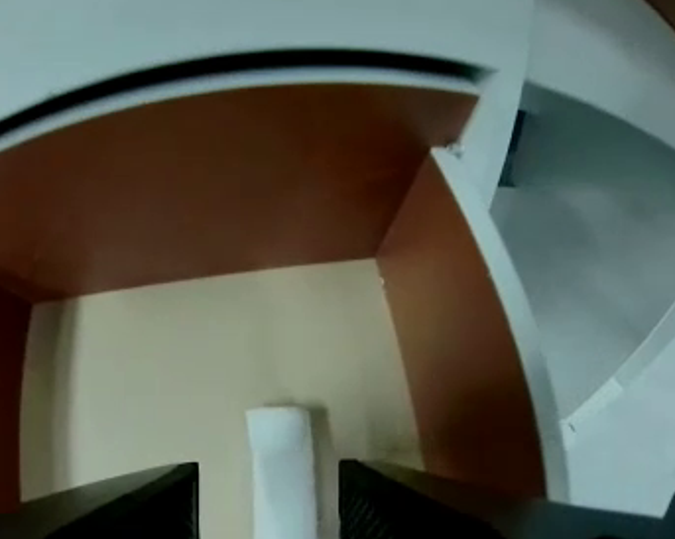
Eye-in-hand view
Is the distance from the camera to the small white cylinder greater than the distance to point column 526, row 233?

No

